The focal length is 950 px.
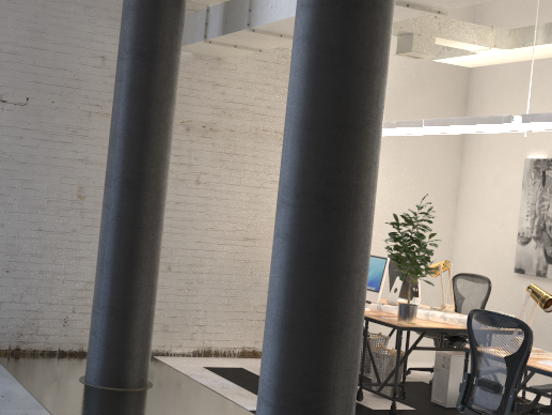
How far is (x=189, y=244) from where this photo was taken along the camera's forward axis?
939 cm

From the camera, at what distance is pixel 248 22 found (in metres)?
7.63

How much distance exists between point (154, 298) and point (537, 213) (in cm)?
416

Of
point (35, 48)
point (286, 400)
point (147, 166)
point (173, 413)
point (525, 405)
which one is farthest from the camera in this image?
point (35, 48)

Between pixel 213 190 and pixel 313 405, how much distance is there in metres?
4.81

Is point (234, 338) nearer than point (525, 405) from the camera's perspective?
No

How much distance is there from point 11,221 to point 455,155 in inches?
199

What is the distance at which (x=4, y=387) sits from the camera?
7.23m

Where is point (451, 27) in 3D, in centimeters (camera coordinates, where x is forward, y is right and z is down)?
(787, 144, -149)

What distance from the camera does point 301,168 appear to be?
194 inches

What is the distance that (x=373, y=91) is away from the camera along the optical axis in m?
4.95

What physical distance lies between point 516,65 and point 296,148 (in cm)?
593

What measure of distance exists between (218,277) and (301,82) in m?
4.84

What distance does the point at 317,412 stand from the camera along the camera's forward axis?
4.90m

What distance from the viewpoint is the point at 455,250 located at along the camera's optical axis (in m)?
10.9

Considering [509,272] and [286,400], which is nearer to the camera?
[286,400]

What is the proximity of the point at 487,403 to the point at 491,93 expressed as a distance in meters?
5.10

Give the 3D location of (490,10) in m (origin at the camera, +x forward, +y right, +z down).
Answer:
(10.66, 2.39, -2.20)

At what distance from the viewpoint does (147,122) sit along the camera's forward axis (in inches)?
300

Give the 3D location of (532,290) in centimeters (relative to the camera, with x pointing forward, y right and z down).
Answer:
(682, 181, 58)

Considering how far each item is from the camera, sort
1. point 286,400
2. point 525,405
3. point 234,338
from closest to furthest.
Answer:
point 286,400 < point 525,405 < point 234,338

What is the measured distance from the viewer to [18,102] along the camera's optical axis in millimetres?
8527

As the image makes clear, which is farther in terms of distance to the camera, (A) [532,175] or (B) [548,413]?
(A) [532,175]
